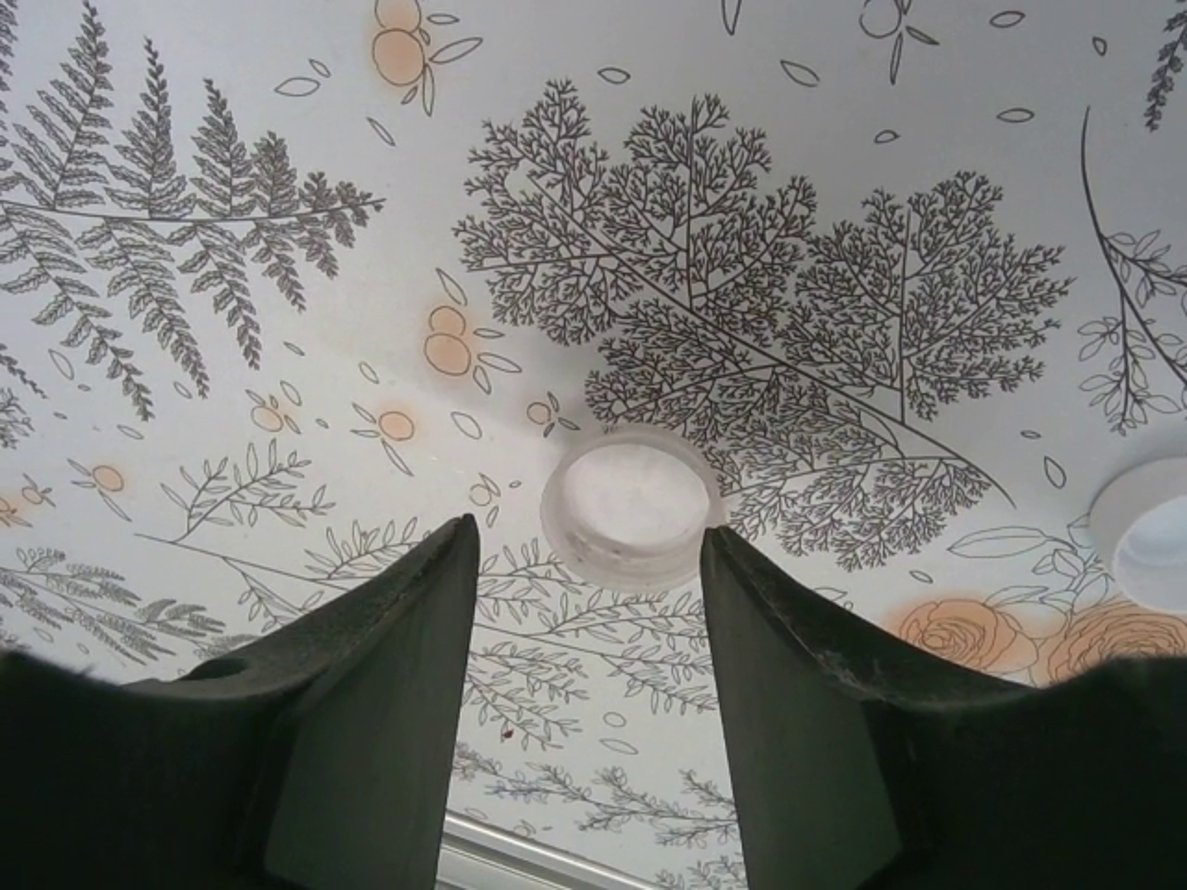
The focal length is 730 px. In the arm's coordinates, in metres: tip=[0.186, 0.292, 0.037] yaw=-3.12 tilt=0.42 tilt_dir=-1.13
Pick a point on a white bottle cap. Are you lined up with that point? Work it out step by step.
White bottle cap: pixel (633, 505)
Spot straight below the gripper: (610, 470)
Offset right in the image ≈ 0.005 m
Offset up in the image ≈ -0.009 m
Image right, in the arm's axes = (cos(yaw), sin(yaw)) = (cos(-3.12), sin(-3.12)) = (-1.000, -0.022)
Image up, in the arm's axes = (-sin(yaw), cos(yaw)) = (0.022, -1.000)
Move = offset right * image right + offset up * image up = 0.005 * (-1.000, -0.022) + (-0.009) * (0.022, -1.000) = (-0.005, 0.009) m
New position = tip + move = (0.186, 0.292) + (-0.005, 0.009) = (0.181, 0.301) m
Distance to move = sqrt((-0.005)^2 + 0.009^2) = 0.010 m
Lined up (within 0.02 m)? 0.010 < 0.02, so yes
